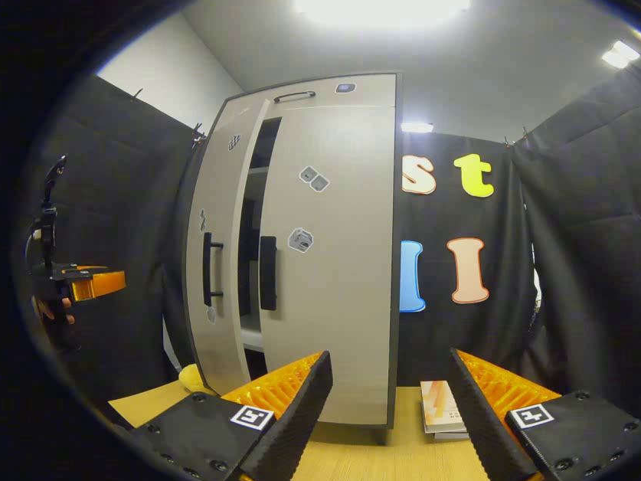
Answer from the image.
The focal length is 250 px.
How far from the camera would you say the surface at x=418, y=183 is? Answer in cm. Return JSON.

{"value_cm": 104.4}

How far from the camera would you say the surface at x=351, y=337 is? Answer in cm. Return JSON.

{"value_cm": 46.0}

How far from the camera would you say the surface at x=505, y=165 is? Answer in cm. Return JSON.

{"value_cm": 98.9}

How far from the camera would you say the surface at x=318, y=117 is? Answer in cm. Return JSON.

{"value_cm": 54.1}

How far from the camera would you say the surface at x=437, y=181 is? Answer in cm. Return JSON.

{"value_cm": 103.6}

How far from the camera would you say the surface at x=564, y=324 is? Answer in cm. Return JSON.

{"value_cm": 49.8}

